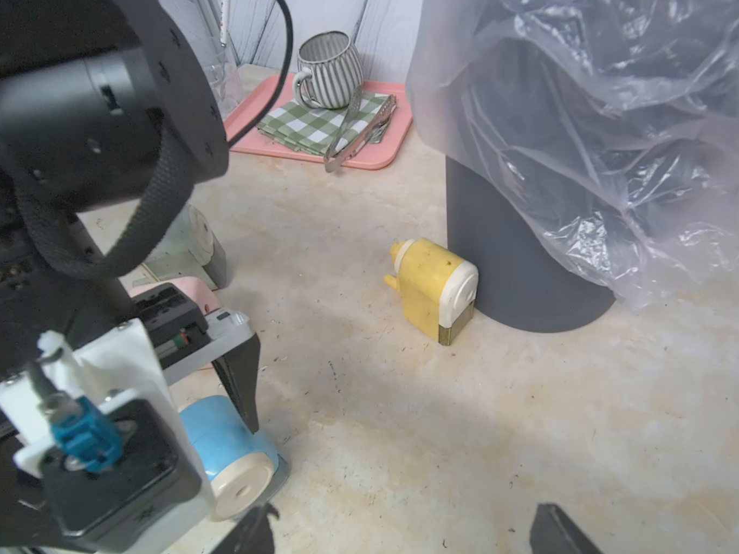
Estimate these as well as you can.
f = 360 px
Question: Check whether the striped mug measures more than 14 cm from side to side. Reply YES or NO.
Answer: NO

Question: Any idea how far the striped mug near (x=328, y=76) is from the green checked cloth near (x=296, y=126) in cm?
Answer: My estimate is 8.2 cm.

